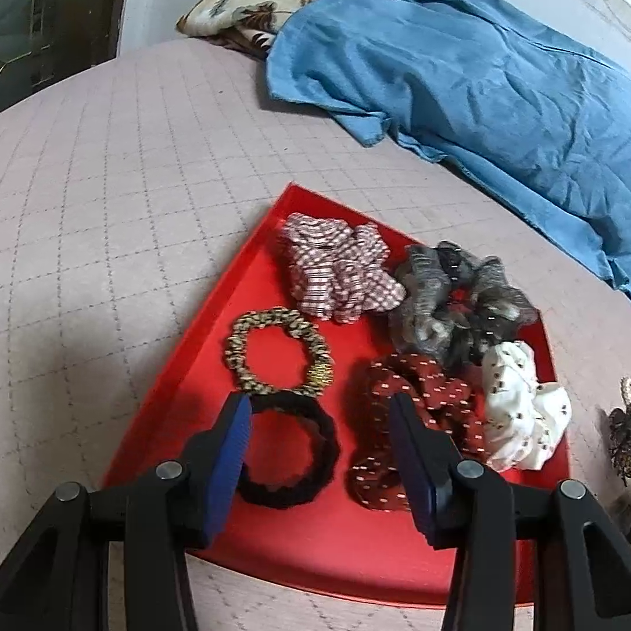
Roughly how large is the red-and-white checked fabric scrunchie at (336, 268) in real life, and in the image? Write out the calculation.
Actual span ≈ 6.9 cm
Edge pixels: (323, 218), (357, 320)
Apparent span = √((357 − 323)² + (320 − 218)²) = 108 px
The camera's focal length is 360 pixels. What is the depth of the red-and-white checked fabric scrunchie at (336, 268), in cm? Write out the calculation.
Depth = focal length × actual span ÷ apparent span = 360 × 6.9 ÷ 108 = 23.0 cm
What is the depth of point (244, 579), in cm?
11.9
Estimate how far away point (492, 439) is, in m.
0.169
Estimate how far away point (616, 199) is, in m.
0.447
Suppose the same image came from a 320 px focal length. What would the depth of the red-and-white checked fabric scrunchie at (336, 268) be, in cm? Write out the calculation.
Depth = focal length × actual span ÷ apparent span = 320 × 6.9 ÷ 108 = 20.4 cm
